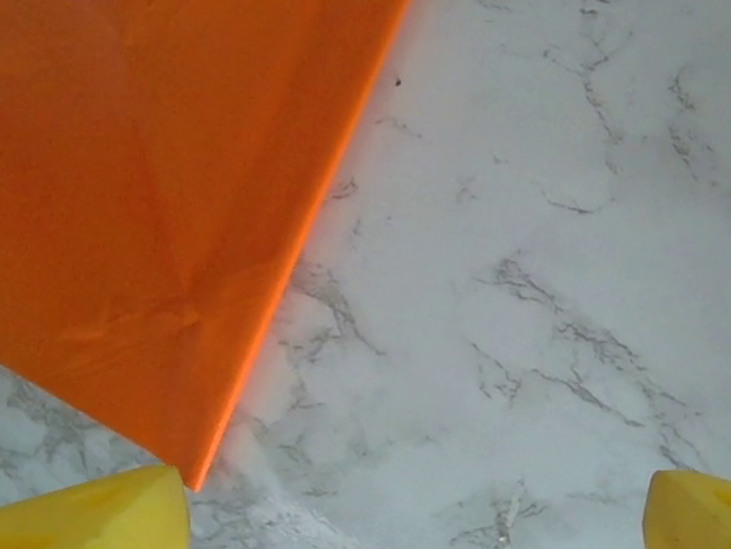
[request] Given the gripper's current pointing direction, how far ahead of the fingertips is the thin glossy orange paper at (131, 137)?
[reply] 25.3 cm
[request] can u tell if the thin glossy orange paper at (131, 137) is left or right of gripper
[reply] left
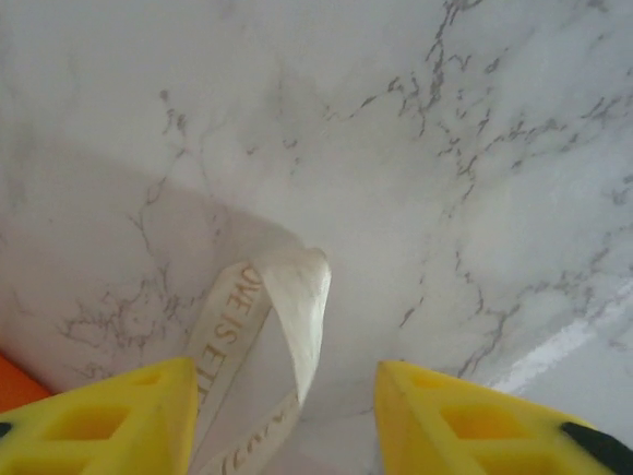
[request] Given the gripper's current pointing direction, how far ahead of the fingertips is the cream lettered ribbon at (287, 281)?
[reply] 4.0 cm
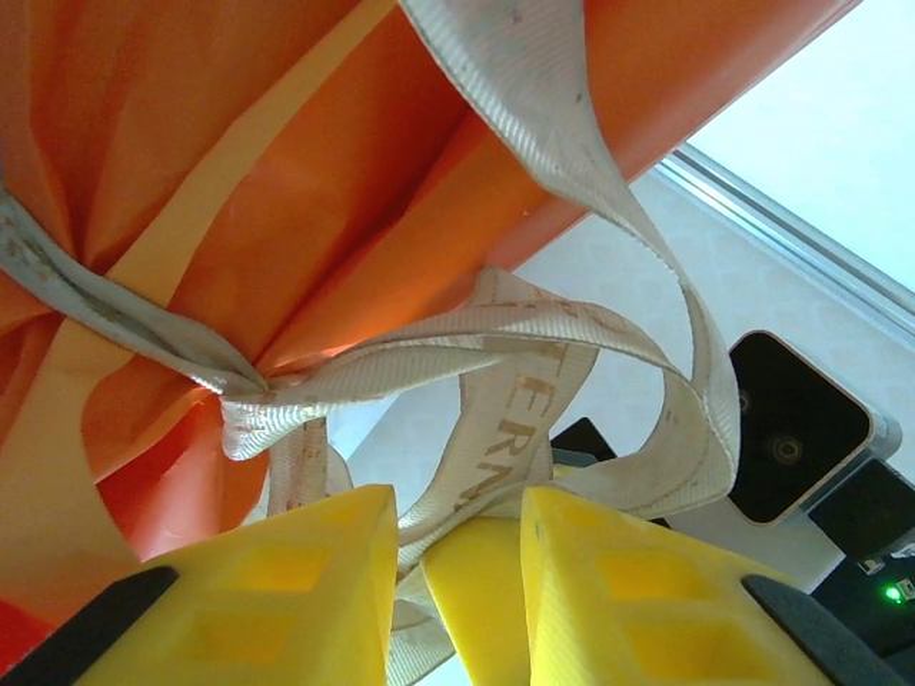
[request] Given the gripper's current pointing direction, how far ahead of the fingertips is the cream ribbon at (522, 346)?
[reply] 1.3 cm
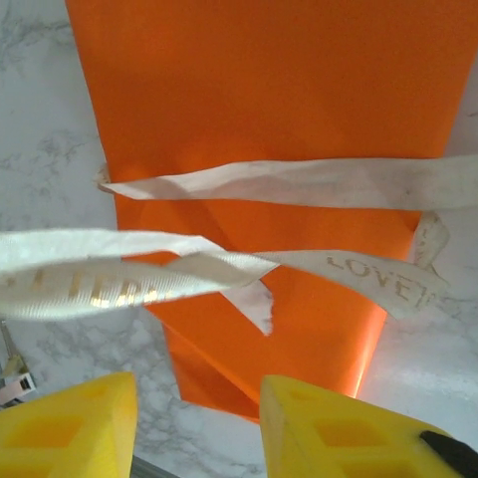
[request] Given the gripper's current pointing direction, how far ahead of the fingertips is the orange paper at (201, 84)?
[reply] 19.2 cm
